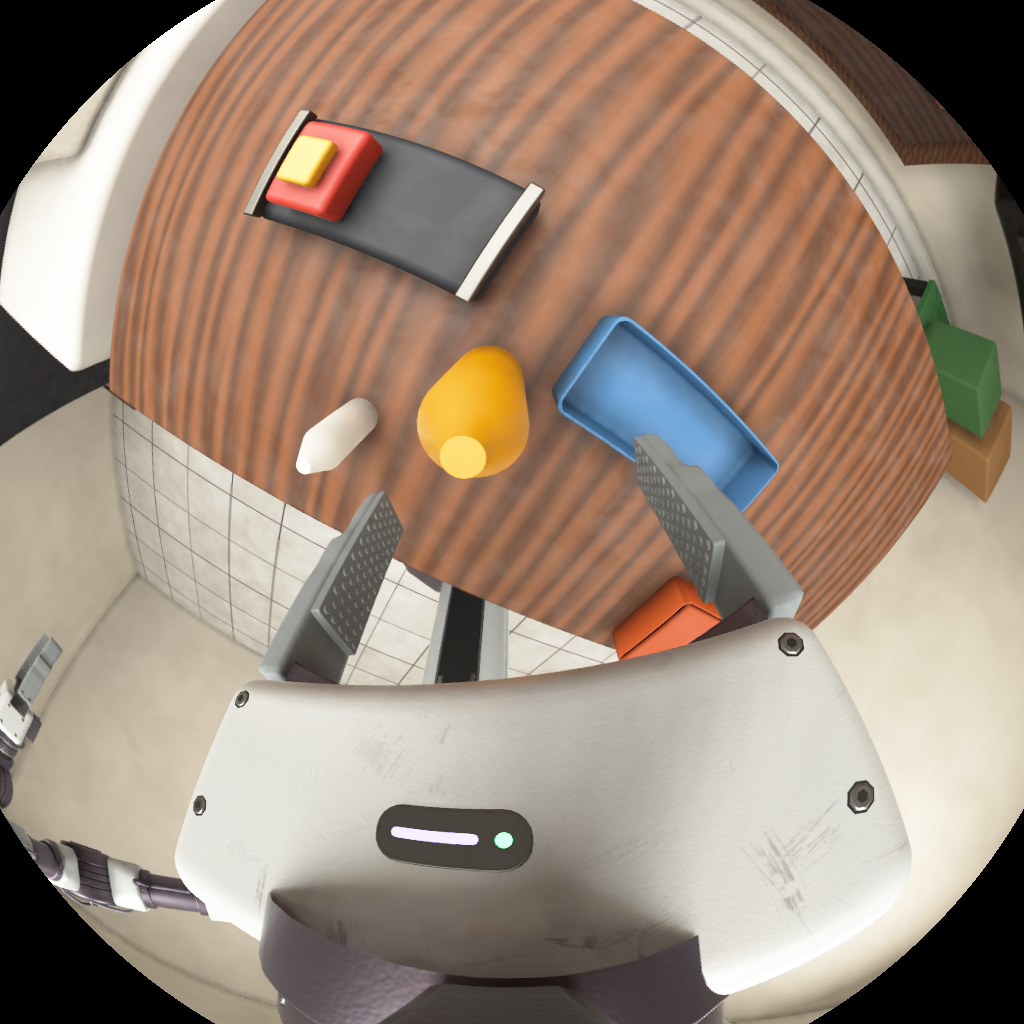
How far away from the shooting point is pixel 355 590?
109 mm

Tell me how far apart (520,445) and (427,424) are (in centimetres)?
4.9

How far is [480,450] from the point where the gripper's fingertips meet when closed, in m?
0.02

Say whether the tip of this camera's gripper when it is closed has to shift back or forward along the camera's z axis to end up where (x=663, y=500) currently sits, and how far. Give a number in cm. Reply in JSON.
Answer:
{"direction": "back", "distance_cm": 3.6}

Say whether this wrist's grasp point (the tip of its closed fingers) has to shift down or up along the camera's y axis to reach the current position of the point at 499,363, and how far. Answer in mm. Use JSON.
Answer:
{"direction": "up", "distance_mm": 81}

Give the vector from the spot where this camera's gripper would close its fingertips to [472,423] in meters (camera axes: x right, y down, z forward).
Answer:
(-0.016, -0.028, 0.005)

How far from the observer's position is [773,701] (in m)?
0.03

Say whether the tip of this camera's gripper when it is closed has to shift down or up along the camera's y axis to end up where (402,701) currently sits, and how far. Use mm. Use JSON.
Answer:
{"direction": "down", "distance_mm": 39}

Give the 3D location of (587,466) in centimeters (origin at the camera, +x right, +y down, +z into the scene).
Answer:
(7.3, -4.4, 33.8)

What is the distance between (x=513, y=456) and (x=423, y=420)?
51mm

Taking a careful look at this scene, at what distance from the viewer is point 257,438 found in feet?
1.04

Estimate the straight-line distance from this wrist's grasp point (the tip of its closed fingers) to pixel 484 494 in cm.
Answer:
21.1

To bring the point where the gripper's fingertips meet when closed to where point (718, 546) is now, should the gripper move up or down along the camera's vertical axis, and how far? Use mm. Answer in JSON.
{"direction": "down", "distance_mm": 19}

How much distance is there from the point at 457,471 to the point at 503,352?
0.15 meters

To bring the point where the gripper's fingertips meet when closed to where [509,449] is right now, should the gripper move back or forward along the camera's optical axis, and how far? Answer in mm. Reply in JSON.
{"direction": "forward", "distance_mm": 30}

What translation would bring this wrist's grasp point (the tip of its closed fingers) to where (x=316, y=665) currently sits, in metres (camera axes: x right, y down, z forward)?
(-0.055, 0.054, -0.061)

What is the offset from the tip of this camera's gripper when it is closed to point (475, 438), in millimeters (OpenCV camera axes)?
(-15, -20, 0)

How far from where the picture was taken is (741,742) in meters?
0.03

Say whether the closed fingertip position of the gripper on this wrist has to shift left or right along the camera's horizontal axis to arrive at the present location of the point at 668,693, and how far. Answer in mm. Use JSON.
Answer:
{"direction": "right", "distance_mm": 20}

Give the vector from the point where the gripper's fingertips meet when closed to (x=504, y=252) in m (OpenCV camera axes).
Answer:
(-0.005, -0.173, 0.061)
